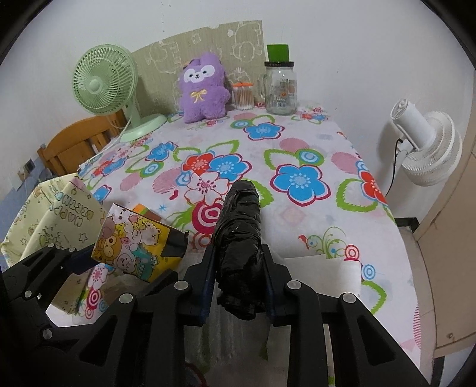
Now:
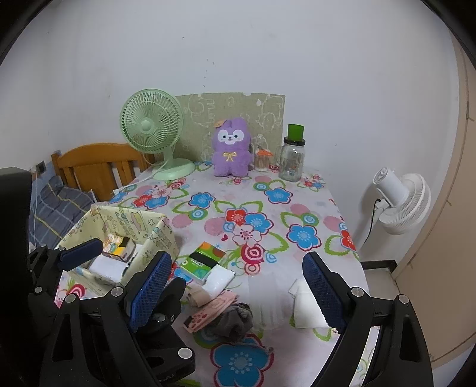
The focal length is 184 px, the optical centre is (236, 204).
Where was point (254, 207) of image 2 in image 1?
[226, 148]
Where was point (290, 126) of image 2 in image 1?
[270, 46]
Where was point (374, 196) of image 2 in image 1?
[394, 135]
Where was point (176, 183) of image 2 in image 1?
[141, 141]
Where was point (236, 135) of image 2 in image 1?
[204, 71]
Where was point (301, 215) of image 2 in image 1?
[296, 152]
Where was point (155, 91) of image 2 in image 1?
[102, 46]
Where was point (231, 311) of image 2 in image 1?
hidden
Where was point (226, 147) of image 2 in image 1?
[193, 86]
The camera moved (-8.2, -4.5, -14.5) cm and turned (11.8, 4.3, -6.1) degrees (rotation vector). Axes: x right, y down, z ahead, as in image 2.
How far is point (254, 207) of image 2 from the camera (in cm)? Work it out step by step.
In image 1: (226, 148)
Lens distortion: small
With the camera's turn undone = (226, 148) rotated by (-11.8, -4.3, 6.1) degrees = (217, 186)
Disparity in x = 217 - 254 = -37 px
Pixels from centre = 217 - 236 = -19 px
Depth = (focal length * move right - pixels from centre * move ahead) / disparity = (184 * (-8.2) - (-19) * (-14.5)) / (-37) = (-1508.8 - 275.5) / (-37) = -1784.3 / (-37) = 48.2 cm
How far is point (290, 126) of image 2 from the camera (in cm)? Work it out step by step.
In image 1: (270, 46)
Lens distortion: too large to triangulate
Depth by eye ≈ 52.0 cm
